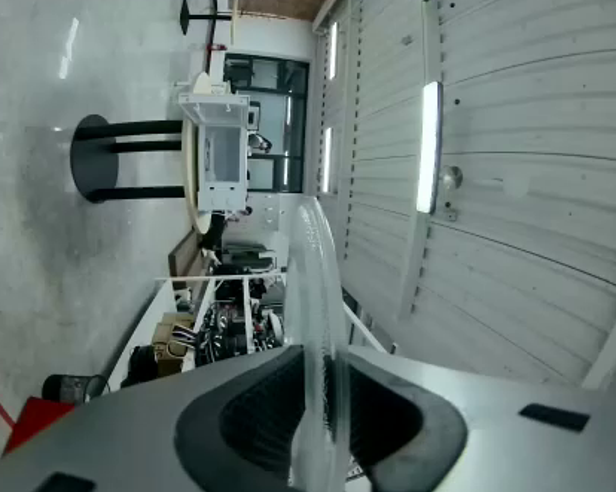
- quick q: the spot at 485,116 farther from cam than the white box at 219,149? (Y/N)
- Y
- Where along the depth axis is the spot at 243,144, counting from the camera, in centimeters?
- roughly 111.5 cm
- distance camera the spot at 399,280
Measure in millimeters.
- roughly 2887 mm
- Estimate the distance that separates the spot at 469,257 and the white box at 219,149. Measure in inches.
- roughly 89.3 in
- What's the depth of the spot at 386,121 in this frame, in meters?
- roughly 2.923 m
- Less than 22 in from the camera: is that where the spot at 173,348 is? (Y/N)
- N
